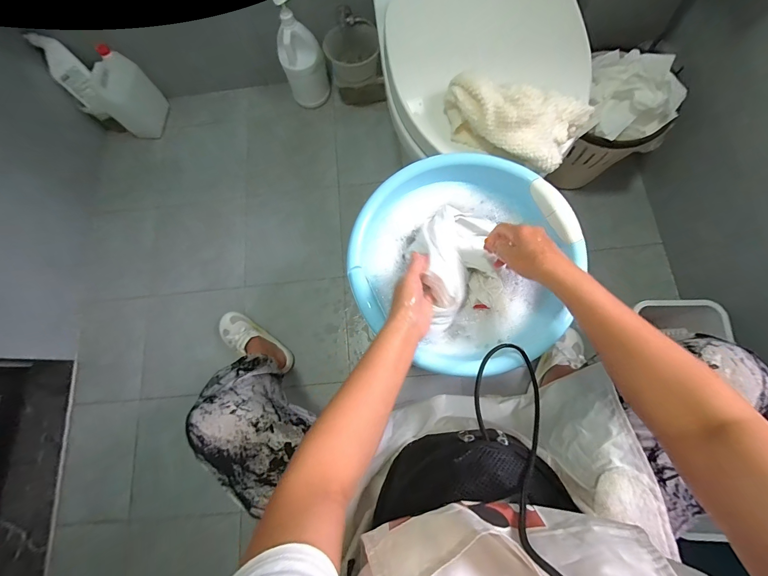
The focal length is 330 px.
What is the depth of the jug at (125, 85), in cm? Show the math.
Edges: (95, 63), (163, 130)
Physical size: about 30.6 cm
Apparent size = sqrt((163 - 95)^2 + (130 - 63)^2) = 95 px
Depth = focal length * physical size / apparent size = 330 * 30.6 / 95 = 106.3 cm
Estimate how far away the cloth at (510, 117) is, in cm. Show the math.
Edges: (449, 82), (583, 133)
Physical size: about 22.8 cm
Apparent size = sqrt((583 - 449)^2 + (133 - 82)^2) = 143 px
Depth = focal length * physical size / apparent size = 330 * 22.8 / 143 = 52.6 cm
